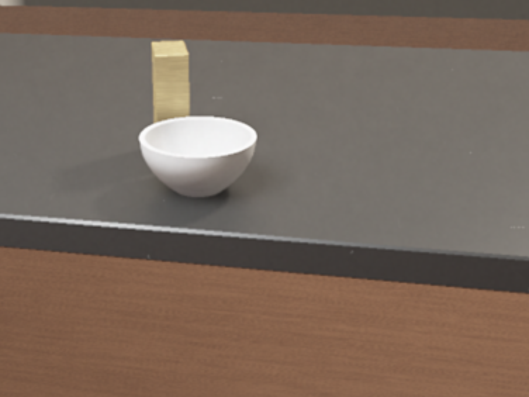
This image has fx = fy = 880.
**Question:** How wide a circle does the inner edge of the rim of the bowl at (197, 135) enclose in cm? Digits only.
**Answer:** 8.9

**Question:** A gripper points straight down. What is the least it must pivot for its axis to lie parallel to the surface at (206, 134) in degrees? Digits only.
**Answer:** 17

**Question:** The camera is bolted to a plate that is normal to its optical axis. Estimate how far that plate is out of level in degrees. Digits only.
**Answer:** 66

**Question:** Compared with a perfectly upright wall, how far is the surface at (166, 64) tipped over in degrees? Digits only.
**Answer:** 0

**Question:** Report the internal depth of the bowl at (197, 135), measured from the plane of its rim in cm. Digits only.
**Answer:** 4.4

